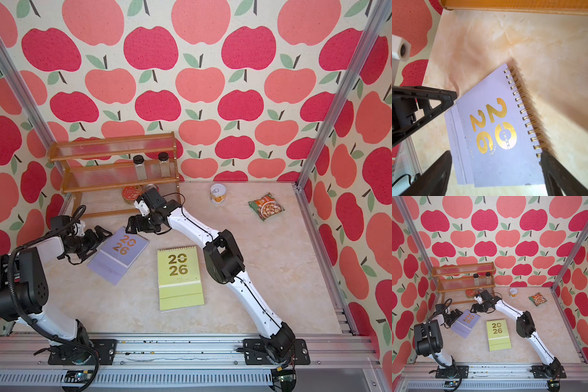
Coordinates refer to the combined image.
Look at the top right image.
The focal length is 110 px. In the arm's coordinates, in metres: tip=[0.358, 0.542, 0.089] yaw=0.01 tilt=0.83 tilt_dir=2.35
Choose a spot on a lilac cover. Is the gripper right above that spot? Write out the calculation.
Lilac cover: at (498, 166)
Where the gripper would land: (524, 140)
Error right in the image ≈ -0.041 m
Error up in the image ≈ -0.044 m
Image right, in the arm's axes = (cos(yaw), sin(yaw)) = (cos(0.01), sin(0.01)) = (1.000, 0.010)
Image up, in the arm's axes = (-sin(yaw), cos(yaw)) = (-0.010, 1.000)
Move = error right * image right + error up * image up = -0.041 * (1.000, 0.010) + (-0.044) * (-0.010, 1.000) = (-0.041, -0.044) m
Target = tip + move = (0.358, 0.542) + (-0.041, -0.044) = (0.317, 0.498) m
Distance to move = sqrt((-0.041)^2 + (-0.044)^2) = 0.060 m
Lined up (within 0.02 m)? 0.060 >= 0.02, so no
